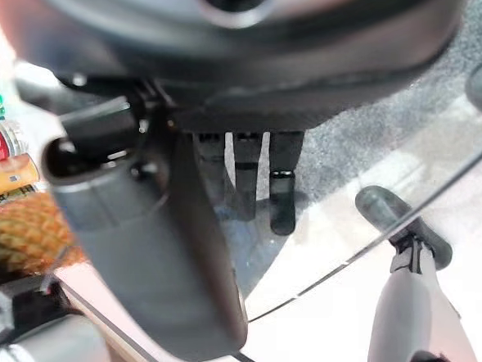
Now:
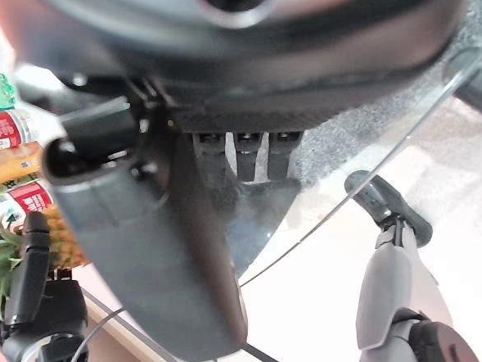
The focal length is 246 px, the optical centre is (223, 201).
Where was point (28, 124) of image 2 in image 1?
[17, 135]
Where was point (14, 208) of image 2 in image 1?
hidden
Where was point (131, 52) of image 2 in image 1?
on the gripper
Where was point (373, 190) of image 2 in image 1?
[388, 207]
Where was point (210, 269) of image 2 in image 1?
on the gripper
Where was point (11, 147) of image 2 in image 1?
out of view
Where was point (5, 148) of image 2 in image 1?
out of view
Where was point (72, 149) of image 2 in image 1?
on the gripper
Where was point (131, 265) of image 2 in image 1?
on the gripper
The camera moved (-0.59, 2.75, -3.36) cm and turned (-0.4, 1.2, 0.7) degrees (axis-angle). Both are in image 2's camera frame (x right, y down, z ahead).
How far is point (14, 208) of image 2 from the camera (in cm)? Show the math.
Match in image 1: hidden, so can't triangulate
Depth ≈ 42.9 cm
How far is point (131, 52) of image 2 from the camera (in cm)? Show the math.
Match in image 1: it moves with the camera, so can't triangulate
Depth ≈ 4.1 cm
